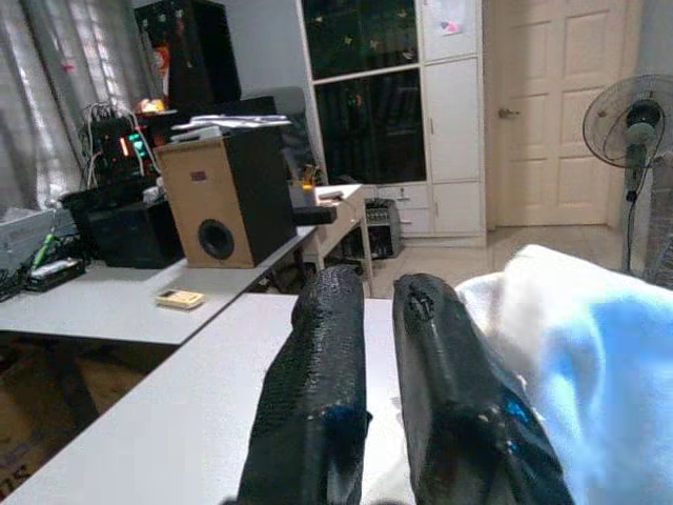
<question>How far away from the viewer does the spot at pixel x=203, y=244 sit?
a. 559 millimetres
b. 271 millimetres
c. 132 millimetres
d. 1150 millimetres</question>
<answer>d</answer>
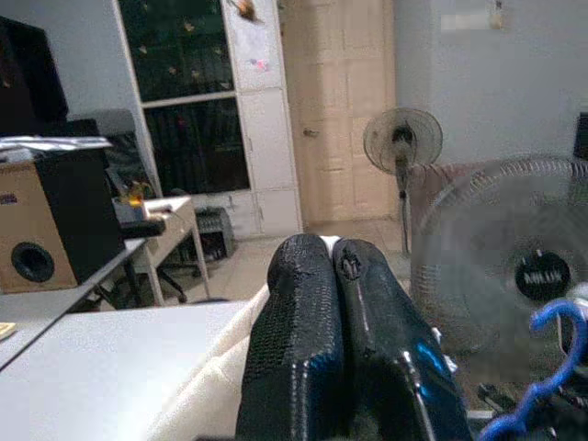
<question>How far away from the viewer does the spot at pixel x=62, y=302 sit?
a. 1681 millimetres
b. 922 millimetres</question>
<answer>b</answer>
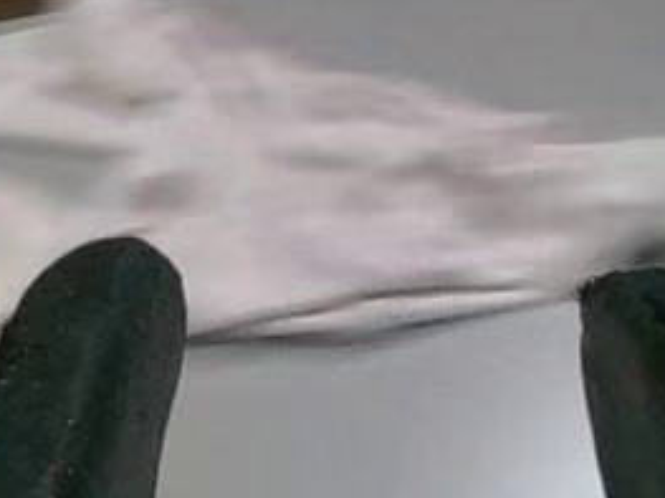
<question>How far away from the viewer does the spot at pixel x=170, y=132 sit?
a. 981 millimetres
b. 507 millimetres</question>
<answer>b</answer>
